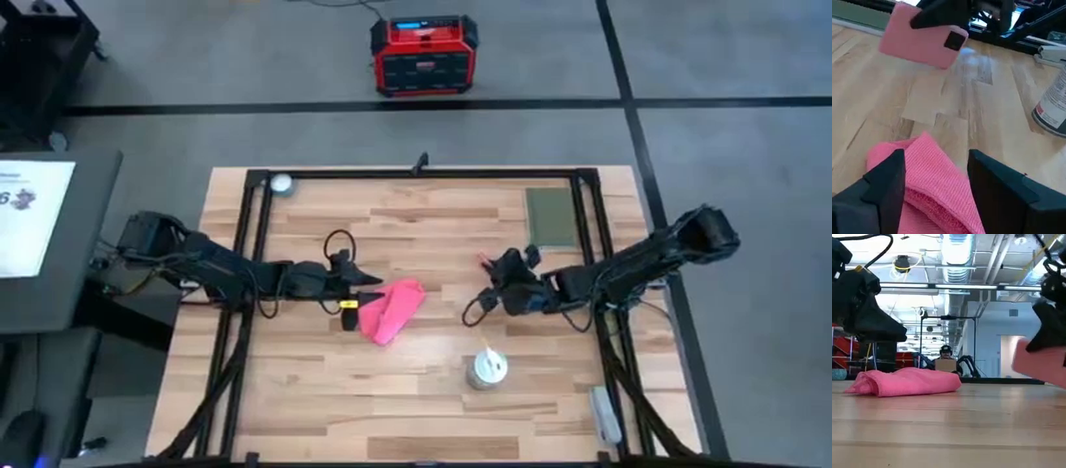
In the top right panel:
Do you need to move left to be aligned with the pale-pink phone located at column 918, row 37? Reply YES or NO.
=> YES
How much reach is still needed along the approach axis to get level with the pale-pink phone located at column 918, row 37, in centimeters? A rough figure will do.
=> 24 centimeters
